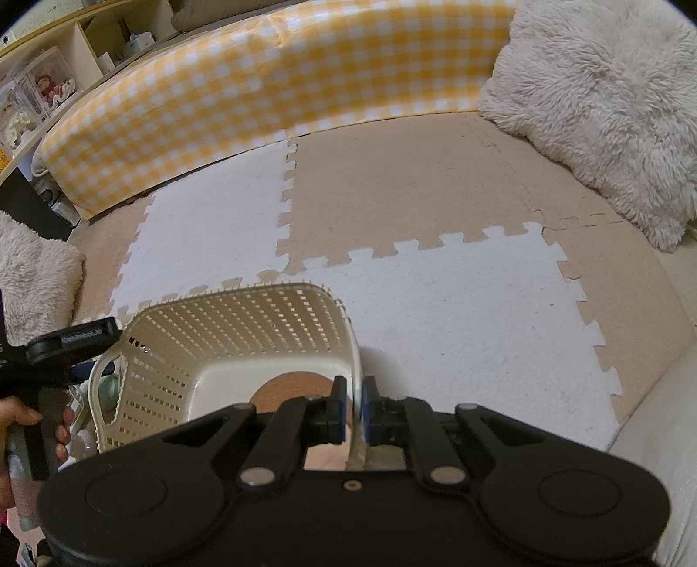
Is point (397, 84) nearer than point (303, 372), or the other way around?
point (303, 372)

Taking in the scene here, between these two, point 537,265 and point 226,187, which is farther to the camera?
point 226,187

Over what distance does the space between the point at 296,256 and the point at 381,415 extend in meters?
0.276

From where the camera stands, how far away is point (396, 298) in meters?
0.293

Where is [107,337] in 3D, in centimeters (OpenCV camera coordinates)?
(-18.8, 2.6, 19.1)

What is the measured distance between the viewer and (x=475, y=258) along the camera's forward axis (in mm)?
299

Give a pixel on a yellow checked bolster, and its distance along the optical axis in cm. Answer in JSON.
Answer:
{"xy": [270, 83], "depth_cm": 38.6}

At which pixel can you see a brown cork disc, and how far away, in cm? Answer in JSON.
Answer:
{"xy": [287, 385], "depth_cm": 24.5}

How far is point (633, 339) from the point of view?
0.219m

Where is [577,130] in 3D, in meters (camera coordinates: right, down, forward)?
(0.265, -0.205, 0.279)

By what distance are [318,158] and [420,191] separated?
17.3 centimetres

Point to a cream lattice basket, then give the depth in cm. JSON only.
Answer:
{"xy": [225, 336], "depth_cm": 22.9}

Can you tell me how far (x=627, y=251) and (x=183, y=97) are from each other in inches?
24.97

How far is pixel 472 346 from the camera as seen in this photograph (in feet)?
0.836

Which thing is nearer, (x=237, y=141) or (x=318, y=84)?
(x=318, y=84)

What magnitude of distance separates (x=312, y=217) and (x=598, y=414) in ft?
1.183

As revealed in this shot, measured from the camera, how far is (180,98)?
37.2 cm

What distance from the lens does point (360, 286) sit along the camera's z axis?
307 mm

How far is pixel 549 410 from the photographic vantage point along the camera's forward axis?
213 millimetres

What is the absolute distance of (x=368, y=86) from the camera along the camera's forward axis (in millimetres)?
421
